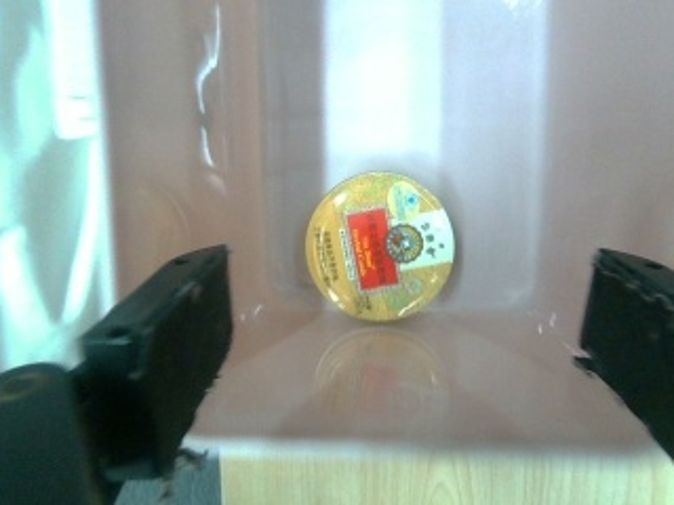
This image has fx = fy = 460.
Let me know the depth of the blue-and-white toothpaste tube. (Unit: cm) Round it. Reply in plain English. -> I can't spot any blue-and-white toothpaste tube.
Find the depth of point (215, 230). (Unit: cm) Round it. Reply in plain English. -> Somewhere near 25cm.
is there a small round gold tin here
Return a boolean. -> true
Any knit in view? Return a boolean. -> false
